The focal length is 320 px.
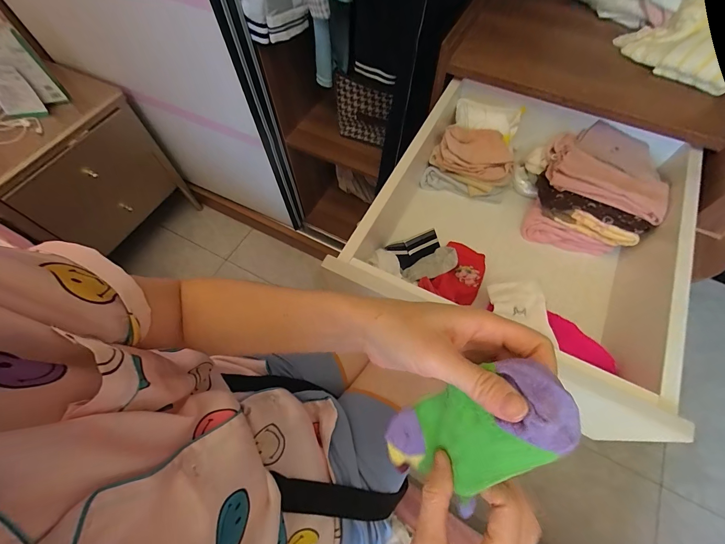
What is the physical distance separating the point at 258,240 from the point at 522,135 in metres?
1.157

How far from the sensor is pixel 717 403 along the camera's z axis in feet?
3.624

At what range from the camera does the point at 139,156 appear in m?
1.153

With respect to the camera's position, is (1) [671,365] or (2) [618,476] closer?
(1) [671,365]

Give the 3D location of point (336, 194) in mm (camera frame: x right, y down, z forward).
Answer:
(-109, -325, 1355)

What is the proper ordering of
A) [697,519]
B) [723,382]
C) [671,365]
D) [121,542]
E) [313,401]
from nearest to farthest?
[121,542]
[671,365]
[313,401]
[697,519]
[723,382]

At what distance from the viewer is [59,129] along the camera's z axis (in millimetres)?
953

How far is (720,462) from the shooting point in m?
1.014

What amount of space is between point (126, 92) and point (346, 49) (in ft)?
2.476

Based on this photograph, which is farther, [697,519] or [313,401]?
[697,519]

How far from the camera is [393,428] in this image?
0.901 ft

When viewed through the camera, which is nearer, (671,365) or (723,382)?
(671,365)

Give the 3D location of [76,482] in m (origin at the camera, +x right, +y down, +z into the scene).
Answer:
(-0.172, 0.126, 0.193)

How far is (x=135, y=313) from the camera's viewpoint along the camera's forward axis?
0.869 feet

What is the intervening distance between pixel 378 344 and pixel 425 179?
18.92 inches

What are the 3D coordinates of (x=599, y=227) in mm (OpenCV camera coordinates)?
(382, -71, 518)

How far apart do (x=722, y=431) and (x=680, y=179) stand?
111.7 cm

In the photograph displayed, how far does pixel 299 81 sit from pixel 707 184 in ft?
2.951

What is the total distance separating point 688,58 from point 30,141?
5.162ft

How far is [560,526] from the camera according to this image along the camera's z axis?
96.8cm

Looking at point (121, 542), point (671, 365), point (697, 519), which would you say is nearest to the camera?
point (121, 542)

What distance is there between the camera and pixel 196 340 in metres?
0.309

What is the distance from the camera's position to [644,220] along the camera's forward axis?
0.491 m
